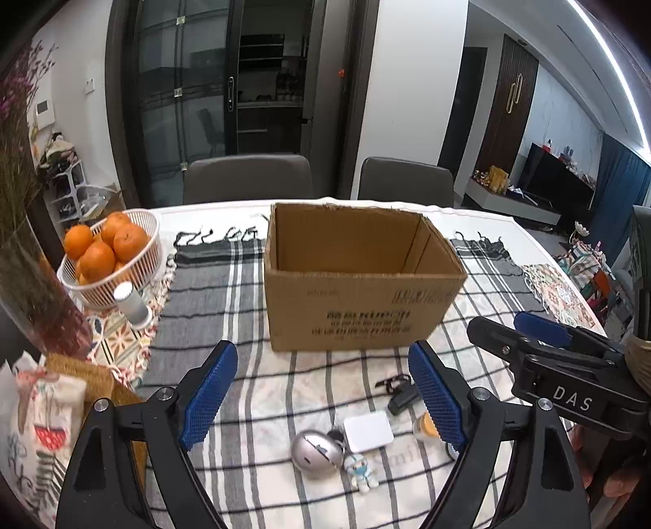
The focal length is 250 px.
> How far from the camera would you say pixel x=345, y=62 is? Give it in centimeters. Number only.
111.4
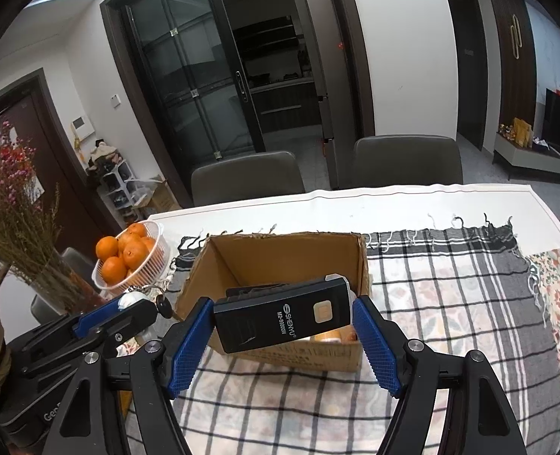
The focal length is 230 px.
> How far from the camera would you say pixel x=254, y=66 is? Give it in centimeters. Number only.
286.0
